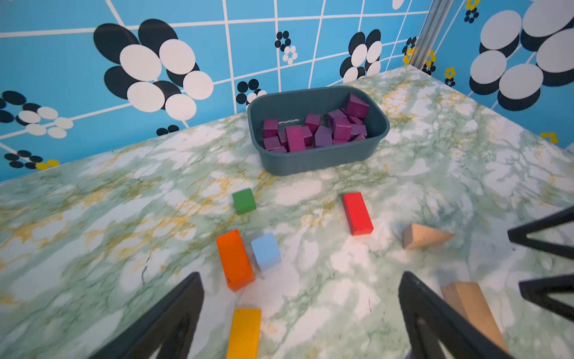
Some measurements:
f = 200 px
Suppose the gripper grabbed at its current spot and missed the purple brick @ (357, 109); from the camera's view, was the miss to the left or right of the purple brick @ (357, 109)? Left.
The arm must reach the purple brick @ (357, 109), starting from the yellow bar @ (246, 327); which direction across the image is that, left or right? Right.
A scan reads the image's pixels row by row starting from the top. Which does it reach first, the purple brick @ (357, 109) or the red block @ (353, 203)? The purple brick.
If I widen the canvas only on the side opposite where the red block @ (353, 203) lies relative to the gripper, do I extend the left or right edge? Left.
